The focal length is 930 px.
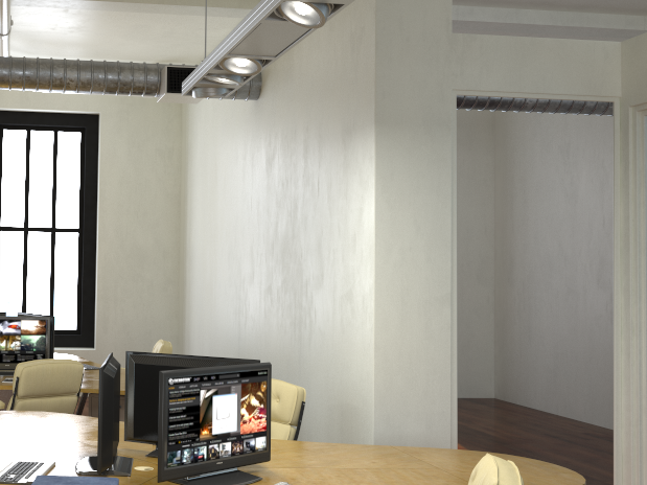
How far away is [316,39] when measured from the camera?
7607 mm

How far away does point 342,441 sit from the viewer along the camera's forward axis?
6.89 meters

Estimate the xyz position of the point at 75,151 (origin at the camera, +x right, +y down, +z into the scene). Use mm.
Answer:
(-5506, -2064, 20274)

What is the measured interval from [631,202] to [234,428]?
11.8 ft

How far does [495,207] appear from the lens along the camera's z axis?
14.5 m

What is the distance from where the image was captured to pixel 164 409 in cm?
423

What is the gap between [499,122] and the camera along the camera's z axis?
14433 mm

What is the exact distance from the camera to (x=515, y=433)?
11270 mm

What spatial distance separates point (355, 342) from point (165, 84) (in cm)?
329

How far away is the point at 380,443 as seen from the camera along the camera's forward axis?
6389 mm

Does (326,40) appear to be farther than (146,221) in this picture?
No

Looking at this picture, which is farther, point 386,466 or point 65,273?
point 65,273

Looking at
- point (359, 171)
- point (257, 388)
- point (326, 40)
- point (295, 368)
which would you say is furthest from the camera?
point (295, 368)

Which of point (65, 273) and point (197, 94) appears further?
point (65, 273)

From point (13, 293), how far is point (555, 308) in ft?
37.7

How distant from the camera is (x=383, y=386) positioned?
21.0ft

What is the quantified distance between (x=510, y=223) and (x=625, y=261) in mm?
7149

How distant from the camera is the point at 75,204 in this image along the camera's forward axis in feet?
66.5

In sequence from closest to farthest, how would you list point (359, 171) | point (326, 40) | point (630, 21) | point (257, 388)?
point (257, 388) → point (359, 171) → point (326, 40) → point (630, 21)

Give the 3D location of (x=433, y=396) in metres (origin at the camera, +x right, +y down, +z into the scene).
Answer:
(0.70, 1.03, 6.52)

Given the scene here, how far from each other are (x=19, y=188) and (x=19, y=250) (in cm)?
136

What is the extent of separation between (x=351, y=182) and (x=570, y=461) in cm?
439

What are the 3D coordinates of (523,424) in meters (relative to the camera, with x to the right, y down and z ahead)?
(2.31, 2.18, 11.94)
